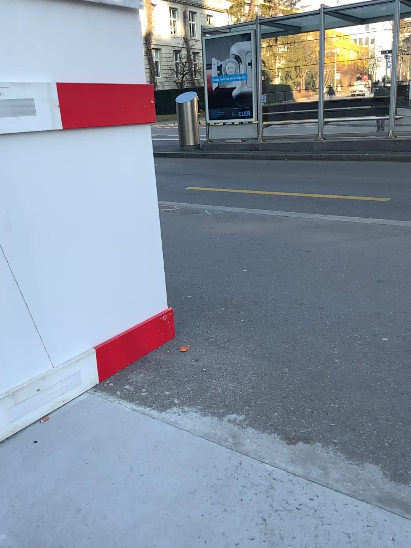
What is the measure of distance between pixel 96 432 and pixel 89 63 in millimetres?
1267

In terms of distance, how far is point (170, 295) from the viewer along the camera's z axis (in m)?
2.97

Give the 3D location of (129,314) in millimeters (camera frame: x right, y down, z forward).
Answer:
(-314, 169, 2123)

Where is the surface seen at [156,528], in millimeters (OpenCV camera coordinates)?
(-123, 634, 1284)

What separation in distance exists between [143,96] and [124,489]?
1394 millimetres

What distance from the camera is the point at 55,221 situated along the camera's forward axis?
1.74 meters

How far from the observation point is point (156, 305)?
2.26 metres

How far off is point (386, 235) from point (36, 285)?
123 inches

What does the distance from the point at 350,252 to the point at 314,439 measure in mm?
2258

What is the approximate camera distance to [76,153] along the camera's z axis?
5.84 ft

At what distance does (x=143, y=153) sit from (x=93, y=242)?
16.9 inches

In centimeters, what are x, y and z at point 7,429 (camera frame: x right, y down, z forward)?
(-64, 50, 167)

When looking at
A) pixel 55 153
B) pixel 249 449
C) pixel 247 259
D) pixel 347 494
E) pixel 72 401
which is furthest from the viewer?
pixel 247 259

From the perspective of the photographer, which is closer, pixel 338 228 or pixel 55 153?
pixel 55 153

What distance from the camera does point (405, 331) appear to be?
233 centimetres

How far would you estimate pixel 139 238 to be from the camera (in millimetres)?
2113

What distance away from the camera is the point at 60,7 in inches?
64.5

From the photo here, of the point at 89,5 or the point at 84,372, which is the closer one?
the point at 89,5

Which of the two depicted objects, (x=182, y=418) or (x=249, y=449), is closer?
(x=249, y=449)

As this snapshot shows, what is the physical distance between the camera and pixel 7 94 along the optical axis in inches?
59.2

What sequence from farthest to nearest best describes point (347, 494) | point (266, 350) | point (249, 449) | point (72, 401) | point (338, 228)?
point (338, 228), point (266, 350), point (72, 401), point (249, 449), point (347, 494)

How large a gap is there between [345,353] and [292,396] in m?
0.43

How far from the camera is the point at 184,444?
1628 mm
